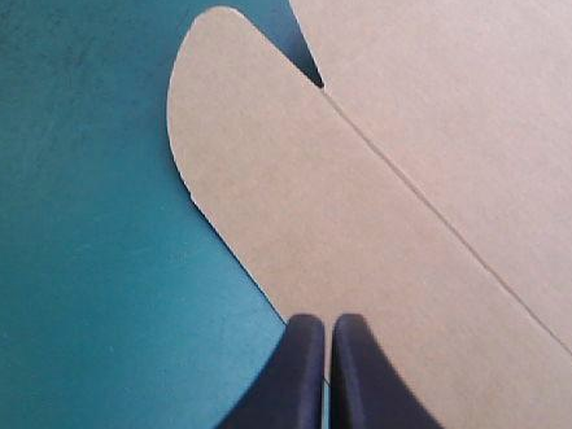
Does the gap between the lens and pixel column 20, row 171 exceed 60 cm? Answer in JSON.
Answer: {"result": false}
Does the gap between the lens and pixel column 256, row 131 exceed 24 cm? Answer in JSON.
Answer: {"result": true}
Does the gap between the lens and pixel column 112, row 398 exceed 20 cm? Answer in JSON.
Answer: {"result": true}
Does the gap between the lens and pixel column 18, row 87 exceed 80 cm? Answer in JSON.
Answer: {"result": false}
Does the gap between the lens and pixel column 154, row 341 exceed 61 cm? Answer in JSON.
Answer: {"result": false}
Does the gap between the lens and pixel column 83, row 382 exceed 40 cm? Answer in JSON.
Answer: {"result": false}
